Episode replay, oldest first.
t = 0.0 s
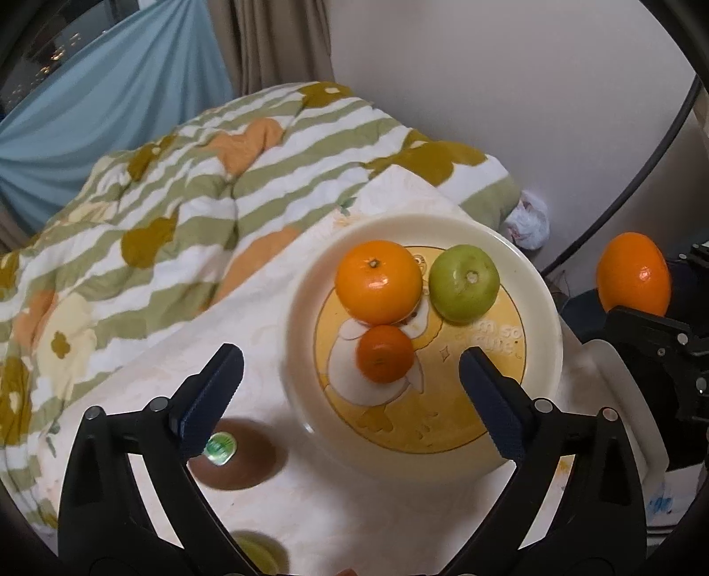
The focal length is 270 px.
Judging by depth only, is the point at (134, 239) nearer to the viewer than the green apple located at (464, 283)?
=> no
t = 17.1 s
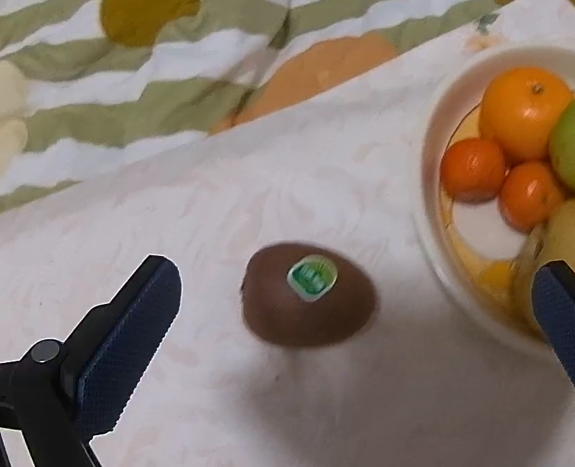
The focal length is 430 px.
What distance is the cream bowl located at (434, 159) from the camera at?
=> 8.6 in
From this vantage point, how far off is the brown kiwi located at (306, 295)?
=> 7.4 in
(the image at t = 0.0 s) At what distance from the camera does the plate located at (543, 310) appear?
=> 6.6 in
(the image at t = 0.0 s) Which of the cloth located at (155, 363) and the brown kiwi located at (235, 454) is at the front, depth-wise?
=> the brown kiwi
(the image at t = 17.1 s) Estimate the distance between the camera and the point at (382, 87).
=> 11.0 in
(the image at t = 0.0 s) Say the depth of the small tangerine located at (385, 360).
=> 6.1 in
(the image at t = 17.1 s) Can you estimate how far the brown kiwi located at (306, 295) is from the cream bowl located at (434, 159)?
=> 4.0 in
